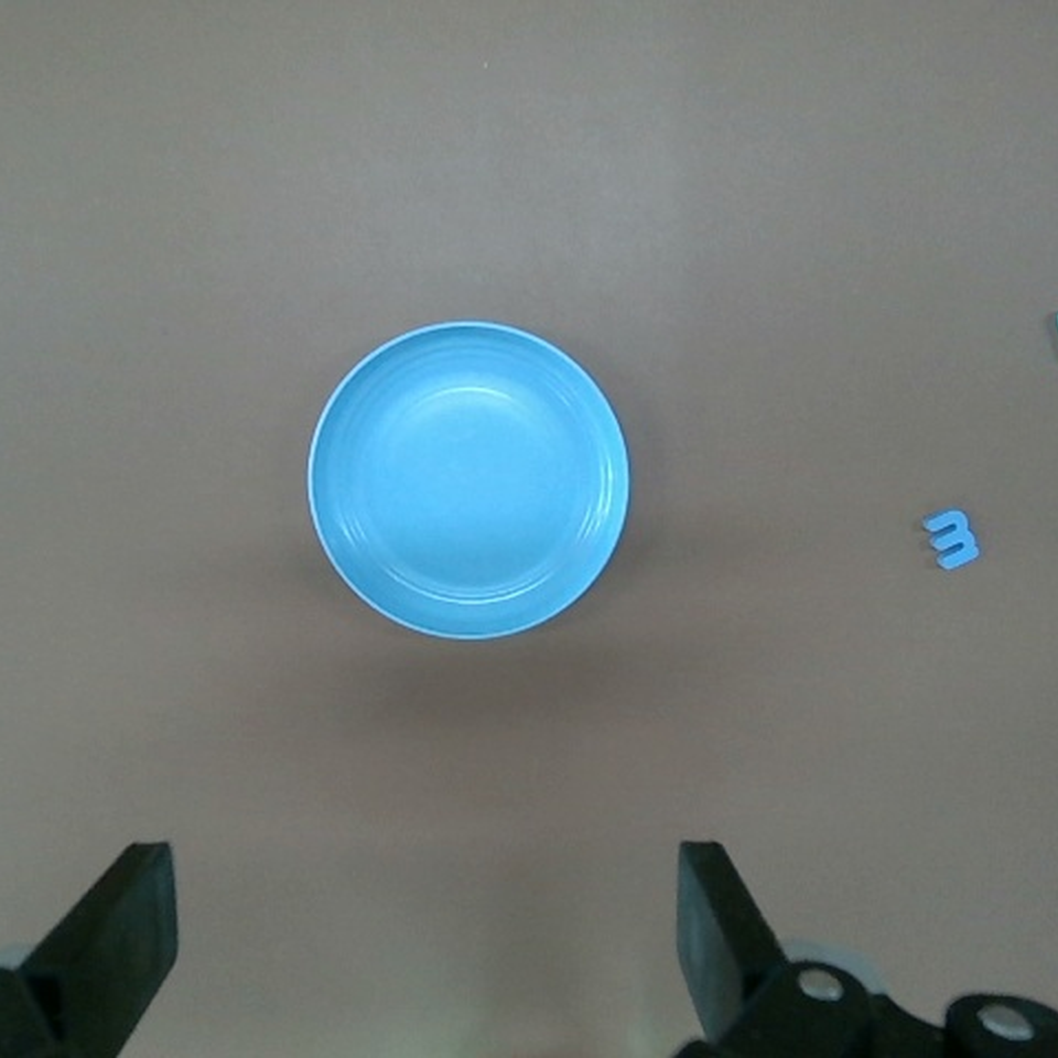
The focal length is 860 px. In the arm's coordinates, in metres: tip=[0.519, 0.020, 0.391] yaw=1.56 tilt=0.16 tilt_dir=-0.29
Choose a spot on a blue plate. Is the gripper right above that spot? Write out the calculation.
Blue plate: at (468, 457)
Where the gripper would land: (493, 487)
Gap right in the image ≈ -0.016 m
Gap up in the image ≈ 0.020 m
Image right, in the arm's axes = (cos(yaw), sin(yaw)) = (cos(1.56), sin(1.56)) = (0.011, 1.000)
Image up, in the arm's axes = (-sin(yaw), cos(yaw)) = (-1.000, 0.011)
Move = gap right · image right + gap up · image up = -0.016 · (0.011, 1.000) + 0.020 · (-1.000, 0.011) = (-0.020, -0.016) m
New position = tip + move = (0.519, 0.020) + (-0.020, -0.016) = (0.499, 0.004) m
Distance to move = √((-0.020)² + (-0.016)²) = 0.026 m
Lined up (within 0.02 m)? 0.026 ≥ 0.02, so no
